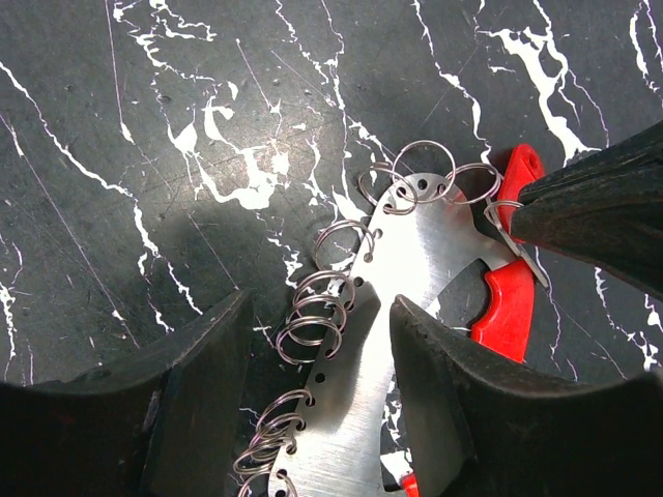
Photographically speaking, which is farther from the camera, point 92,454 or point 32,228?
point 32,228

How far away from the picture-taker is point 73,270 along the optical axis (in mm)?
137

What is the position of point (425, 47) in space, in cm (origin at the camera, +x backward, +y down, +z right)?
(-15.8, -8.0, 4.0)

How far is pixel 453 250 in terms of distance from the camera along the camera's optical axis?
165 millimetres

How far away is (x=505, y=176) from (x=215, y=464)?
0.142 meters

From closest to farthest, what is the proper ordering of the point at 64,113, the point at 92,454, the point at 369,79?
the point at 92,454 < the point at 64,113 < the point at 369,79

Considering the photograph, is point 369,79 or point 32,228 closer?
point 32,228

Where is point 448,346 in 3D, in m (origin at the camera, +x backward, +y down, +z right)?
(-0.093, 0.022, 0.028)

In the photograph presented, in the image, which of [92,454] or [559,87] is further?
[559,87]

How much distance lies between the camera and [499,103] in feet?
0.548

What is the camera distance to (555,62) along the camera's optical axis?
17.1cm

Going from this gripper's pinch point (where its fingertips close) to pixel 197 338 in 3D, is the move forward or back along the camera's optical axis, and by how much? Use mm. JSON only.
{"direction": "back", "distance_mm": 52}

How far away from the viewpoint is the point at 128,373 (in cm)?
7.4

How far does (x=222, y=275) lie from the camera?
14.8 cm

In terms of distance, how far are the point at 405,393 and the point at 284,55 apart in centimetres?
12.3

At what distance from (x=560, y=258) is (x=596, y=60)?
0.288 ft

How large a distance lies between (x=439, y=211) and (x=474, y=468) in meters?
0.110

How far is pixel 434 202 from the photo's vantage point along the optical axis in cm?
16.1

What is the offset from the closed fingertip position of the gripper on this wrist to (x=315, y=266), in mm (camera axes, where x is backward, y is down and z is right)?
(-7, -13, -1)

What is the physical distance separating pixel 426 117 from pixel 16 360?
0.172 meters

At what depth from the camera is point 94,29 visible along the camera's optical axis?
0.435 ft

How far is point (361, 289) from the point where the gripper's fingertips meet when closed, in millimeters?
18

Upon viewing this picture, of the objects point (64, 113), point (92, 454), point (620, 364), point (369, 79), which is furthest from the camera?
point (620, 364)

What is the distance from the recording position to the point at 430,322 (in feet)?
0.360

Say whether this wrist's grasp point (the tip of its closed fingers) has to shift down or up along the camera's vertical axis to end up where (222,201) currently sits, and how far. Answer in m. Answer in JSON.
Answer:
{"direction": "up", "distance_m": 0.037}

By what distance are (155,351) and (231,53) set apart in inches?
4.20

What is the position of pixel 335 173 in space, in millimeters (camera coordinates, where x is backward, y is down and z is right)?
(-154, -30, 4)
